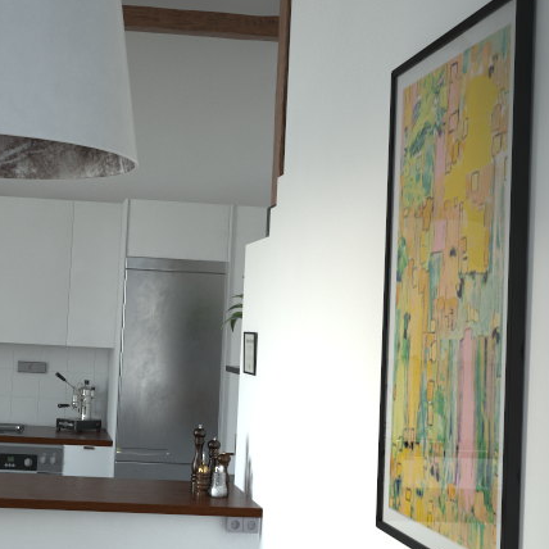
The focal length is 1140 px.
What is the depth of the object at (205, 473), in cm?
474.8
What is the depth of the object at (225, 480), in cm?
478.2
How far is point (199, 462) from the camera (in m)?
4.804
